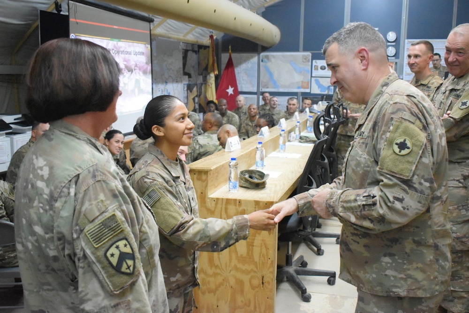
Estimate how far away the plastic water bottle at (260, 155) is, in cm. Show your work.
Edges: (260, 141), (259, 169)
Real span ≈ 24.6 cm
Span in pixels = √((260 - 259)² + (169 - 141)²) = 28 px
Focal length ≈ 430 px
Depth = focal length × real span / span in pixels = 430 × 24.6 / 28 = 377.8 cm
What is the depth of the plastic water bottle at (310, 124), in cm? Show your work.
Edges: (310, 114), (309, 132)
Real span ≈ 27.3 cm
Span in pixels = √((310 - 309)² + (132 - 114)²) = 18 px
Depth = focal length × real span / span in pixels = 430 × 27.3 / 18 = 652.2 cm
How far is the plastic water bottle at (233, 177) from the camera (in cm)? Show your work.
Edges: (233, 157), (233, 192)
Real span ≈ 23.4 cm
Span in pixels = 192 - 157 = 35 px
Depth = focal length × real span / span in pixels = 430 × 23.4 / 35 = 287.5 cm
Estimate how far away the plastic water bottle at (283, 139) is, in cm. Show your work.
Edges: (283, 128), (282, 152)
Real span ≈ 25.4 cm
Span in pixels = √((283 - 282)² + (152 - 128)²) = 24 px
Depth = focal length × real span / span in pixels = 430 × 25.4 / 24 = 455.1 cm
